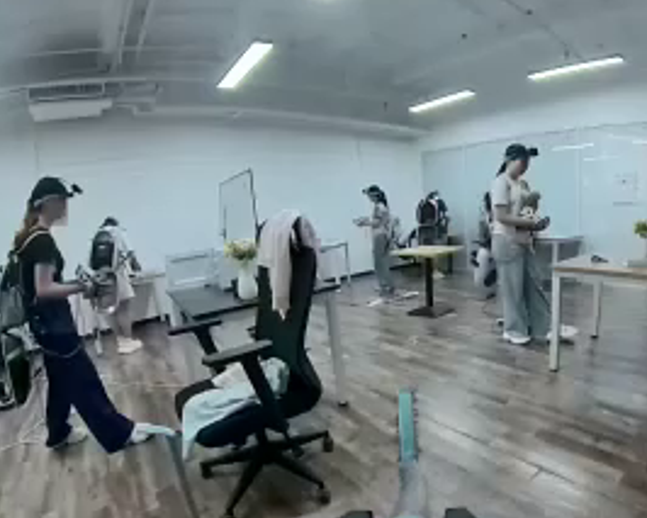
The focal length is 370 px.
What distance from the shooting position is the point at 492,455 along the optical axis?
141.0 centimetres

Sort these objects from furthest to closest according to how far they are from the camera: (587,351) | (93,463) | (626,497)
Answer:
1. (587,351)
2. (93,463)
3. (626,497)

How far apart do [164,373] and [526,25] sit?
585.8 centimetres

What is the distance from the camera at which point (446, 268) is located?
624.3cm

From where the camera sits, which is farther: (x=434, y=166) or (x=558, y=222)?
(x=434, y=166)

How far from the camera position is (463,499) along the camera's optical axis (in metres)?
1.180

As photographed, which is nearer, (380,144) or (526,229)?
(526,229)

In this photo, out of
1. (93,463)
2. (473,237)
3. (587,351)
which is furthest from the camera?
(473,237)

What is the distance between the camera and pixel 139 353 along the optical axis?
393.3 cm

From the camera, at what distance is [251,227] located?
4108 millimetres

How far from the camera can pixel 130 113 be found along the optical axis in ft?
16.403

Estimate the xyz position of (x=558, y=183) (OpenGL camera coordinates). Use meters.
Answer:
(3.343, 1.246, -4.725)

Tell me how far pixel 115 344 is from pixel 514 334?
181.16 inches

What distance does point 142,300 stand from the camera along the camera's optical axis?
5.004 meters

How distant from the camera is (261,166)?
5.713 m

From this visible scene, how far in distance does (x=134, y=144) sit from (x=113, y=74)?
95.7cm

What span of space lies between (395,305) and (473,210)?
2552 millimetres

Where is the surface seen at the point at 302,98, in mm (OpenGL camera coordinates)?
(-379, 2516, -5842)

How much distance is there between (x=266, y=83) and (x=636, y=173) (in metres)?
5.369

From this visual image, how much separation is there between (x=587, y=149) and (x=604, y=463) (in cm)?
470.9

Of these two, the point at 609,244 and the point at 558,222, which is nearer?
the point at 609,244

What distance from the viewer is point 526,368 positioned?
2255mm

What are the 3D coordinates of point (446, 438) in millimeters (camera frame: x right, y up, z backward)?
(595, -902, -1621)
